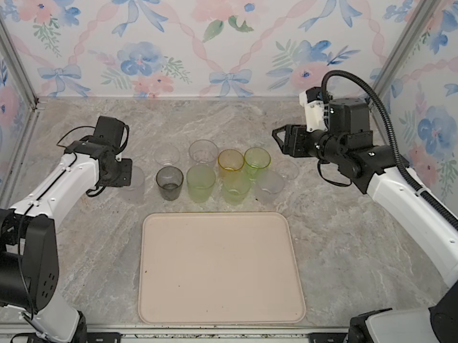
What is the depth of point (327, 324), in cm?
79.9
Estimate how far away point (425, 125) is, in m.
1.024
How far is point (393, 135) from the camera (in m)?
0.549
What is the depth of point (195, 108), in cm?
123.4
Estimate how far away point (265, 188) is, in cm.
100.3
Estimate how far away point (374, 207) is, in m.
0.987
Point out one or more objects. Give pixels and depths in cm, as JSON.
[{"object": "beige plastic tray", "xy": [198, 268], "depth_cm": 86.9}, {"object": "grey smoked plastic cup", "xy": [169, 181], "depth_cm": 104.2}, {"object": "black corrugated cable conduit", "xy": [448, 213], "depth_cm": 48.0}]
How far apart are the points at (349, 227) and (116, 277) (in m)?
0.616
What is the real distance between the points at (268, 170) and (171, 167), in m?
0.268
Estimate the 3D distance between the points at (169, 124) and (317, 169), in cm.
56.0
